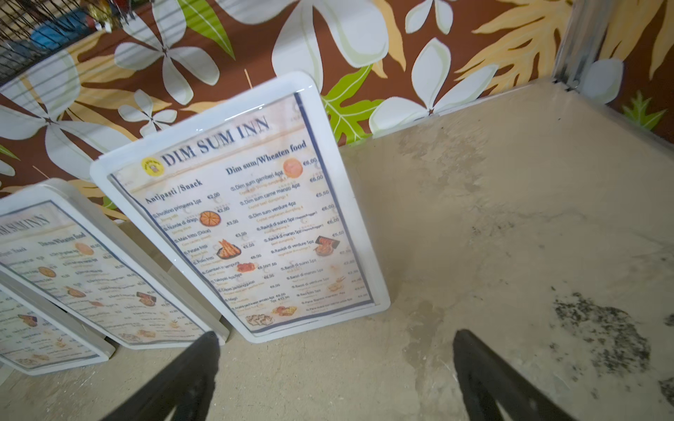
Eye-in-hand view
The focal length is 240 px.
| fingertip distance (the menu at column 235, row 195) (millimetres) | 127 |
